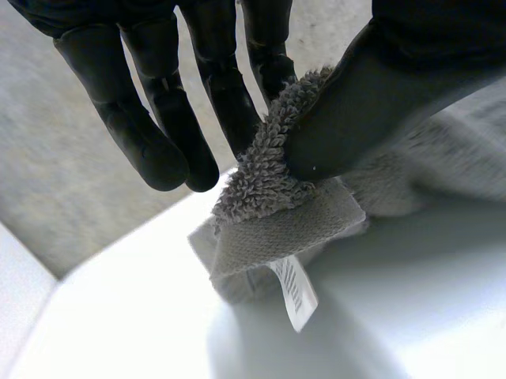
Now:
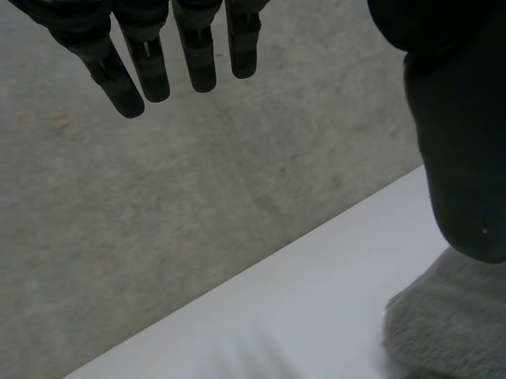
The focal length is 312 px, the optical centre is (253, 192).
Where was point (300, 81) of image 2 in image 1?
out of view
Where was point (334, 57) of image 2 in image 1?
out of view
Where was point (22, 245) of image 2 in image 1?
[50, 124]
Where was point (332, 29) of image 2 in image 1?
out of view
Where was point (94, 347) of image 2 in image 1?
[134, 219]
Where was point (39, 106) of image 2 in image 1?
out of view
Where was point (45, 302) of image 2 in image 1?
[82, 179]
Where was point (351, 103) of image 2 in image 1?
out of view
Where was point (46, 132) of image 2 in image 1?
out of view
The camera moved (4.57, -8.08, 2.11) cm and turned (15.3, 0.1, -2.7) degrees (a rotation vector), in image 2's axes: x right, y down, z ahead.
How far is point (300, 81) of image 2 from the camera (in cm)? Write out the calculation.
In image 1: out of view, so can't triangulate
Depth ~ 69.5 cm
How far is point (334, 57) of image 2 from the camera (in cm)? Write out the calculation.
In image 1: out of view, so can't triangulate
Depth ~ 72.3 cm
